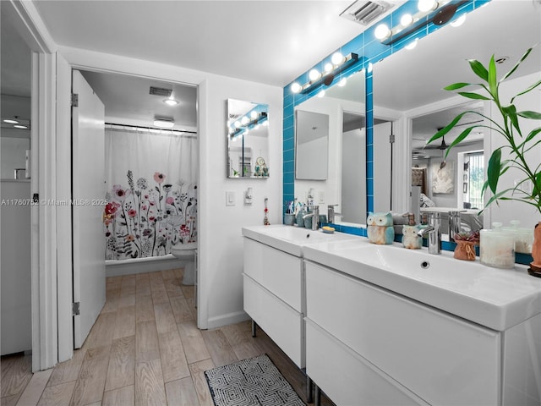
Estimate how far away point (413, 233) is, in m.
1.421
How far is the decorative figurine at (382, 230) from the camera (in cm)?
155.2
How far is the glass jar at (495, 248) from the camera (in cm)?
103.0
